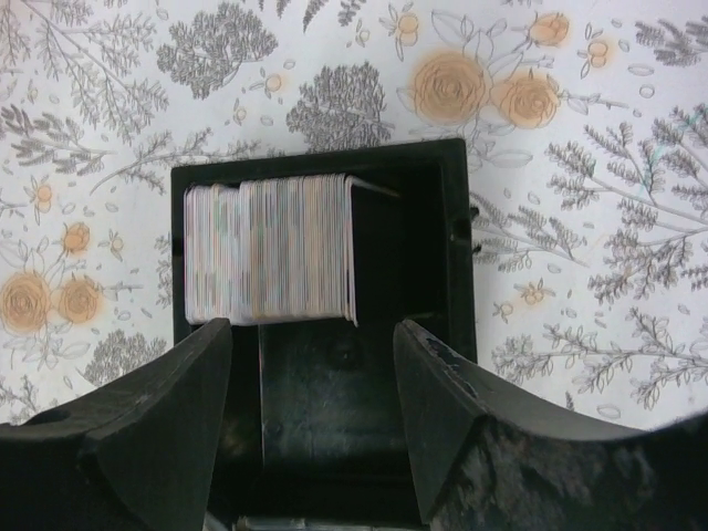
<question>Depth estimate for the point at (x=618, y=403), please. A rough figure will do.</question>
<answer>10 inches.</answer>
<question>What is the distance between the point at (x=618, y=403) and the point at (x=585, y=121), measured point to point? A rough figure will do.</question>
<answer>6 inches.</answer>
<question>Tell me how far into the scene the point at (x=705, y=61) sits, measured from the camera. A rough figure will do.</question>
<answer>10 inches.</answer>
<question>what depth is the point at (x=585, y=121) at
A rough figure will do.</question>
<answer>10 inches.</answer>
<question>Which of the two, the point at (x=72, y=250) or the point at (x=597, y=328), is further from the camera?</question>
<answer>The point at (x=72, y=250).</answer>
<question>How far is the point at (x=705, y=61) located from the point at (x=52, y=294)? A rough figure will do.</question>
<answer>15 inches.</answer>
